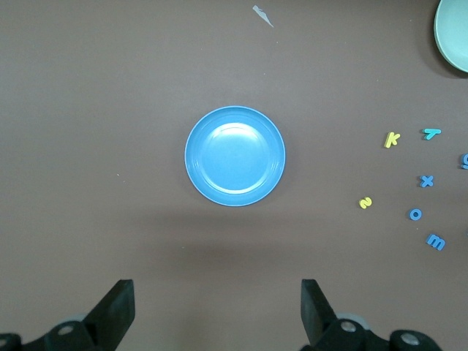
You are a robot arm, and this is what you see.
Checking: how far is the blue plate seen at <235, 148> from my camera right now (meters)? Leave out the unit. 0.572
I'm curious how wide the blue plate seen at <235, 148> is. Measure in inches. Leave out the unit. 7.7
